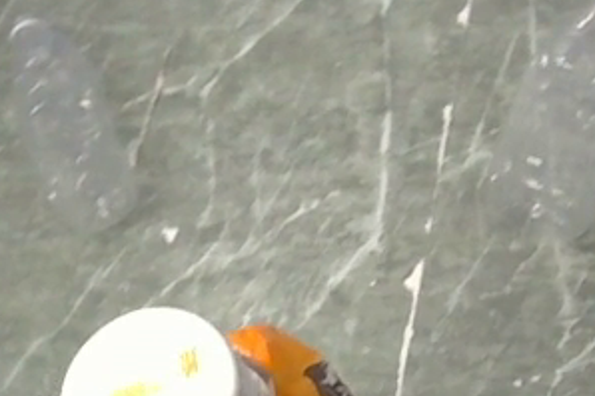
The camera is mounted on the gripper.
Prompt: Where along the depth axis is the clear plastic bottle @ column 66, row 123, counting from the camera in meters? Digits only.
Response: 0.666

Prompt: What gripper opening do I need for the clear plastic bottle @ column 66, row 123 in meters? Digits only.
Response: 0.069

